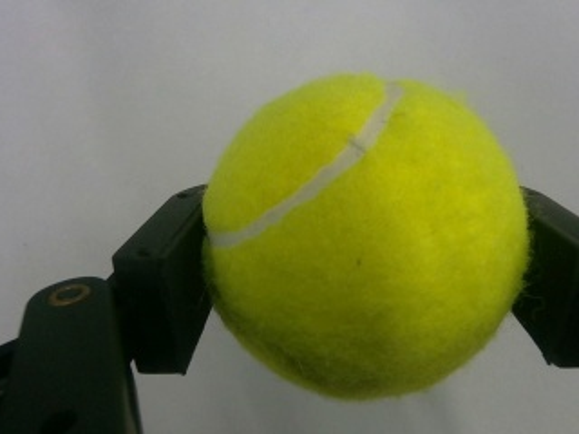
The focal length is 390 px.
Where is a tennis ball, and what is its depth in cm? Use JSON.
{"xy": [366, 245], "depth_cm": 6.4}
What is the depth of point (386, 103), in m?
0.070
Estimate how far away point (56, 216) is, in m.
0.159
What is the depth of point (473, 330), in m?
0.071
